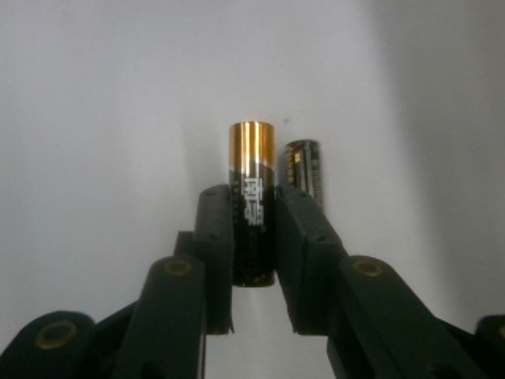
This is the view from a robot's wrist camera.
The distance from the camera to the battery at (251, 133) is 0.10m.
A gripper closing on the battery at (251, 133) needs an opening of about 0.01m.
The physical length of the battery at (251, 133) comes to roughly 0.05m.
